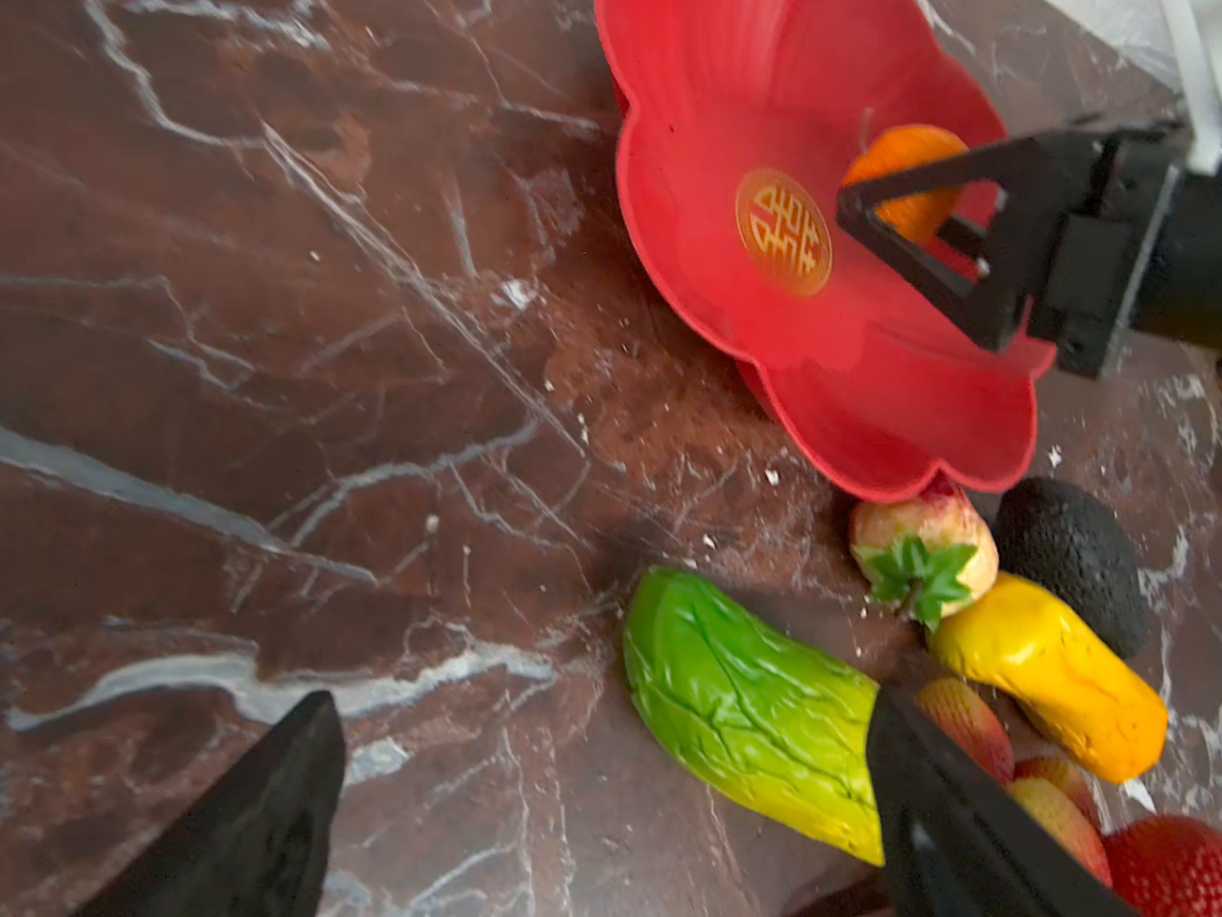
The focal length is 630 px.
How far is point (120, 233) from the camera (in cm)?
17.2
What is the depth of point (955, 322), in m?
0.226
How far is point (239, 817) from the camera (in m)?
0.070
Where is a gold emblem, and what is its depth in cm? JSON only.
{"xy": [782, 229], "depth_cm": 30.0}
